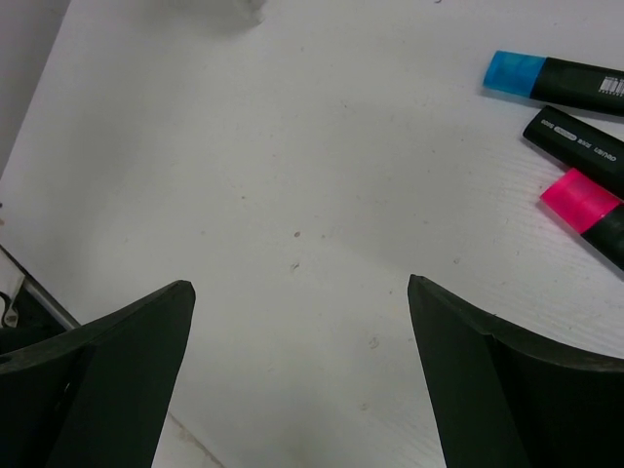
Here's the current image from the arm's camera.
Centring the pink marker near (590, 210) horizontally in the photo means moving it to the left.
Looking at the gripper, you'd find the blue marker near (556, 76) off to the right in this shot.
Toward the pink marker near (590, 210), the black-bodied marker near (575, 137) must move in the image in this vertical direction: down.
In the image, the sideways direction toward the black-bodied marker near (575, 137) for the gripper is right.
